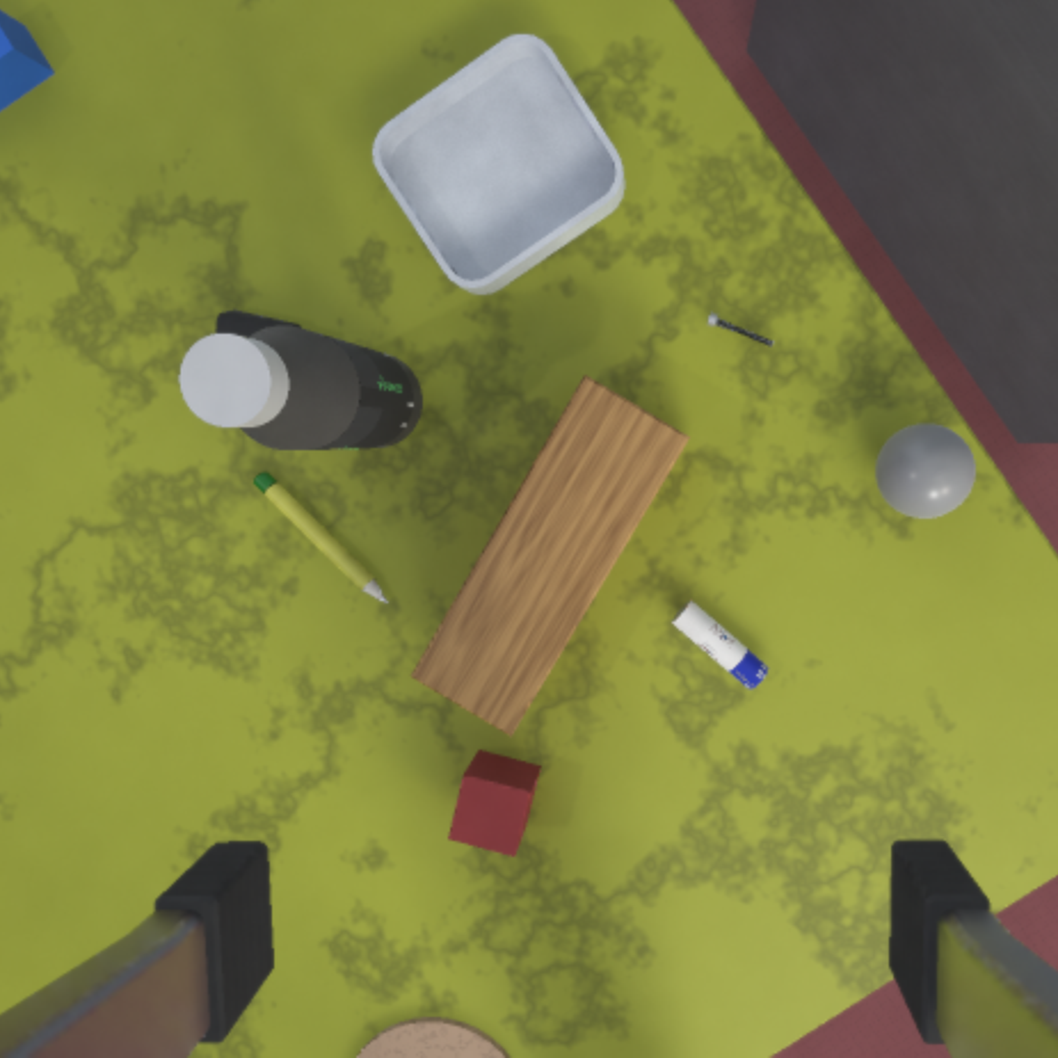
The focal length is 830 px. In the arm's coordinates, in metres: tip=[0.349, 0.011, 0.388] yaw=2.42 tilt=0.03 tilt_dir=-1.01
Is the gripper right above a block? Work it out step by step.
Block: at (549, 554)
Going straight down, the gripper lands at: (644, 573)
Gap right in the picture ≈ -0.039 m
Gap up in the picture ≈ 0.016 m
Picture right, in the arm's axes = (cos(yaw), sin(yaw)) = (cos(2.42), sin(2.42)) = (-0.751, 0.661)
Picture up, in the arm's axes = (-sin(yaw), cos(yaw)) = (-0.661, -0.751)
Move = gap right × picture right + gap up × picture up = -0.039 × (-0.751, 0.661) + 0.016 × (-0.661, -0.751) = (0.019, -0.038) m
Goal = tip + move = (0.349, 0.011) + (0.019, -0.038) = (0.368, -0.027) m
Length of the move = √(0.019² + (-0.038)²) = 0.042 m
Lined up (within 0.02 m)? 0.042 ≥ 0.02, so no
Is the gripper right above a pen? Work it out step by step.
Pen: at (318, 535)
Going straight down, the gripper lands at: (644, 573)
Gap right in the picture ≈ -0.157 m
Gap up in the picture ≈ 0.020 m
Picture right, in the arm's axes = (cos(yaw), sin(yaw)) = (cos(2.42), sin(2.42)) = (-0.751, 0.661)
Picture up, in the arm's axes = (-sin(yaw), cos(yaw)) = (-0.661, -0.751)
Move = gap right × picture right + gap up × picture up = -0.157 × (-0.751, 0.661) + 0.020 × (-0.661, -0.751) = (0.105, -0.119) m
Goal = tip + move = (0.349, 0.011) + (0.105, -0.119) = (0.454, -0.108) m
Length of the move = √(0.105² + (-0.119)²) = 0.159 m
Lined up (within 0.02 m)? 0.159 ≥ 0.02, so no
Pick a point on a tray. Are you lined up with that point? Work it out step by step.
Tray: at (501, 165)
Going straight down, the gripper lands at: (644, 573)
Gap right in the picture ≈ -0.066 m
Gap up in the picture ≈ 0.194 m
Picture right, in the arm's axes = (cos(yaw), sin(yaw)) = (cos(2.42), sin(2.42)) = (-0.751, 0.661)
Picture up, in the arm's axes = (-sin(yaw), cos(yaw)) = (-0.661, -0.751)
Move = gap right × picture right + gap up × picture up = -0.066 × (-0.751, 0.661) + 0.194 × (-0.661, -0.751) = (-0.079, -0.189) m
Goal = tip + move = (0.349, 0.011) + (-0.079, -0.189) = (0.270, -0.178) m
Length of the move = √((-0.079)² + (-0.189)²) = 0.205 m
Lined up (within 0.02 m)? 0.205 ≥ 0.02, so no
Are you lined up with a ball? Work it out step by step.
Ball: at (924, 471)
Going straight down, the gripper lands at: (644, 573)
Gap right in the picture ≈ 0.122 m
Gap up in the picture ≈ 0.051 m
Picture right, in the arm's axes = (cos(yaw), sin(yaw)) = (cos(2.42), sin(2.42)) = (-0.751, 0.661)
Picture up, in the arm's axes = (-sin(yaw), cos(yaw)) = (-0.661, -0.751)
Move = gap right × picture right + gap up × picture up = 0.122 × (-0.751, 0.661) + 0.051 × (-0.661, -0.751) = (-0.125, 0.042) m
Goal = tip + move = (0.349, 0.011) + (-0.125, 0.042) = (0.224, 0.053) m
Length of the move = √((-0.125)² + 0.042²) = 0.132 m
Lined up (within 0.02 m)? 0.132 ≥ 0.02, so no
